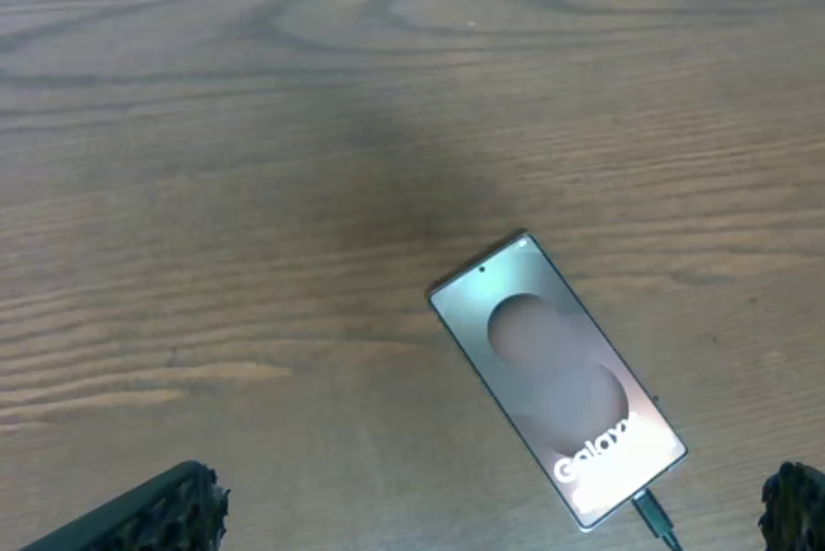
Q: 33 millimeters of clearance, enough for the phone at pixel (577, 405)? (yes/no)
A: no
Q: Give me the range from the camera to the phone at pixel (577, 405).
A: 348 millimeters
